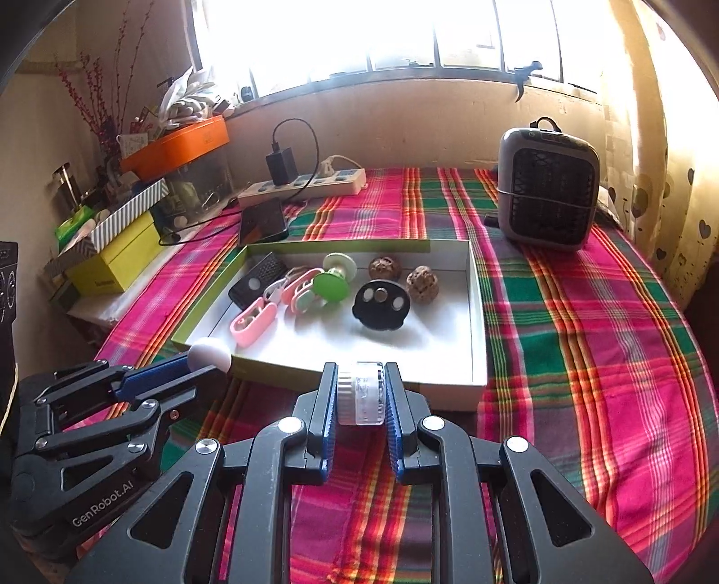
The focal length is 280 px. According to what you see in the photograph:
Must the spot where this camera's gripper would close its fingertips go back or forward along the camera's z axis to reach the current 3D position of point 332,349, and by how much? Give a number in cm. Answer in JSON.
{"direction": "forward", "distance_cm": 8.5}

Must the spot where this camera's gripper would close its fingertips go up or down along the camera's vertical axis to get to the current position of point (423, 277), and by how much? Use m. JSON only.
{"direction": "up", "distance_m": 0.056}

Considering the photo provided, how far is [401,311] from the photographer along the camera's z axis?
0.690 ft

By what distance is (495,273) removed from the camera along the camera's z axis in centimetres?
24.8

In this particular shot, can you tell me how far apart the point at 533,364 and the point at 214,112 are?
2.389ft

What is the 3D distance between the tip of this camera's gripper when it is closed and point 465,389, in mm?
60

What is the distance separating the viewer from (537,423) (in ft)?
0.46

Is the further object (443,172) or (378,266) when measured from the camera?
(443,172)

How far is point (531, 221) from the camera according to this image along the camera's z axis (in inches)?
9.64

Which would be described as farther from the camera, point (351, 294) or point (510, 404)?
point (351, 294)

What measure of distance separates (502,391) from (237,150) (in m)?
0.73

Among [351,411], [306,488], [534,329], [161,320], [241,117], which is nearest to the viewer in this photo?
[351,411]

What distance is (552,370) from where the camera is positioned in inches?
6.40

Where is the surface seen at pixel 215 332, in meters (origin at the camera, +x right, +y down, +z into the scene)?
(-0.140, 0.030, 0.247)

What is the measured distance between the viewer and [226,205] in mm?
562

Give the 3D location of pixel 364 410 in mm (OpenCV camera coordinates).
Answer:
(3, 41, 100)

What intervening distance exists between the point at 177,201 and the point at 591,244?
0.77 metres

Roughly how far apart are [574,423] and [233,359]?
24.3 centimetres

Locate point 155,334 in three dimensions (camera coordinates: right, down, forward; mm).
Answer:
(-244, 39, 267)

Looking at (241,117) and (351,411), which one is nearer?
(351,411)

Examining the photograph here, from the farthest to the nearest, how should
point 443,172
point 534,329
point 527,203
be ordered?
1. point 443,172
2. point 527,203
3. point 534,329

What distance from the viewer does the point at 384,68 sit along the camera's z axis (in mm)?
425

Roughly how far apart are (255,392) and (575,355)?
253 millimetres

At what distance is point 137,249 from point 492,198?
0.63 m

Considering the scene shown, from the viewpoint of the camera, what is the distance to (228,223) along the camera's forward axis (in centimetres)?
46.4

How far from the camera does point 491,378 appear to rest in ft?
0.56

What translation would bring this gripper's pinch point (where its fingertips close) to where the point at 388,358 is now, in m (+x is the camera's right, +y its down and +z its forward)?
(0.022, 0.005, 0.071)
